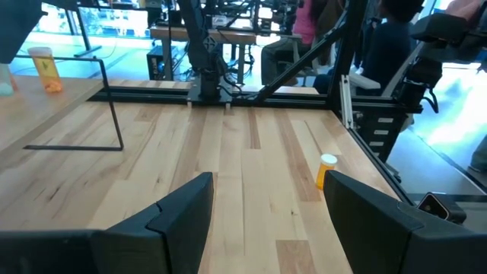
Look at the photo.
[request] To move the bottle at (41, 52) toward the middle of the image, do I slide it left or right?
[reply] right
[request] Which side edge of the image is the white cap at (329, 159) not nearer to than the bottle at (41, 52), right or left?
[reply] left
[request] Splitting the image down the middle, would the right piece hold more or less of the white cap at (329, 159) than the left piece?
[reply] more
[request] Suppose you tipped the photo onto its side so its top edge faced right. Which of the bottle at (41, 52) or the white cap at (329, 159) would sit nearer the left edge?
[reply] the white cap
